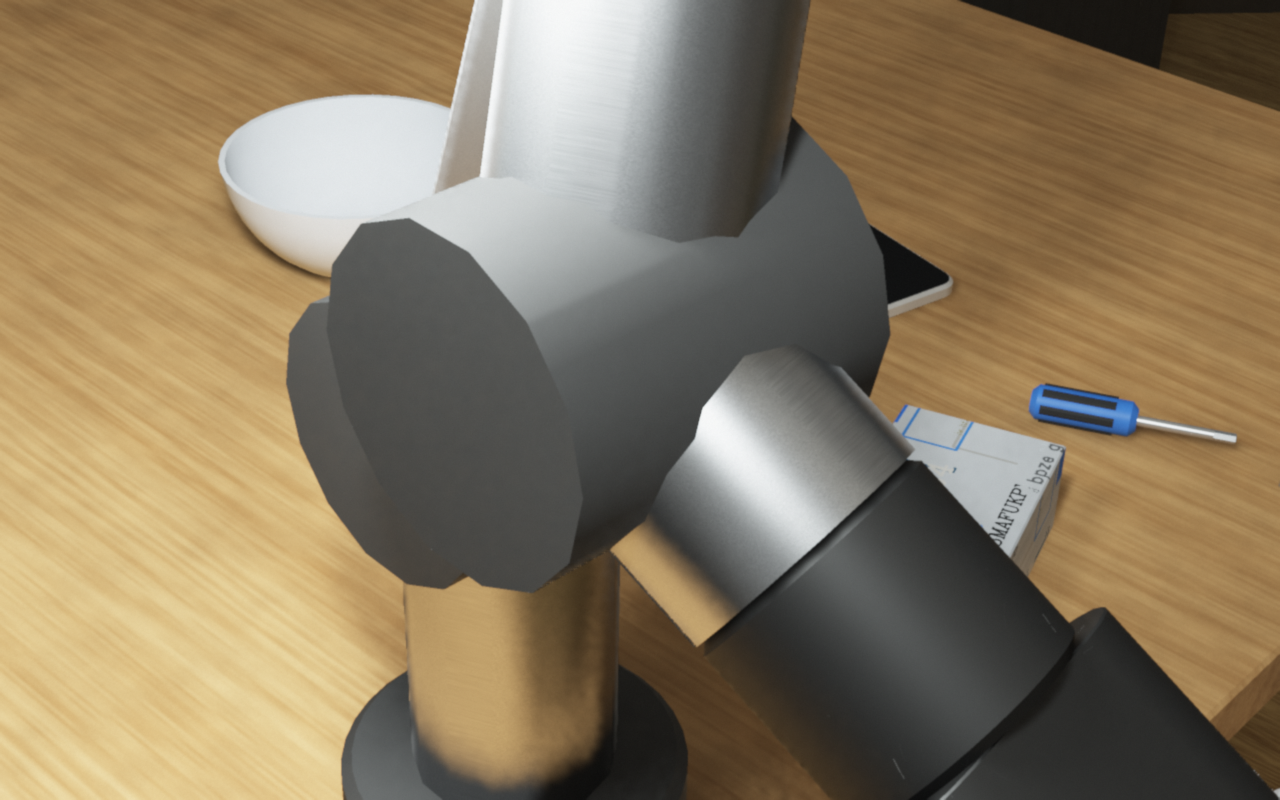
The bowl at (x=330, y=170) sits 109.6 centimetres from the camera.
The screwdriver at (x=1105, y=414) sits 93.0 centimetres from the camera.
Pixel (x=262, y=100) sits 121.5 centimetres from the camera.
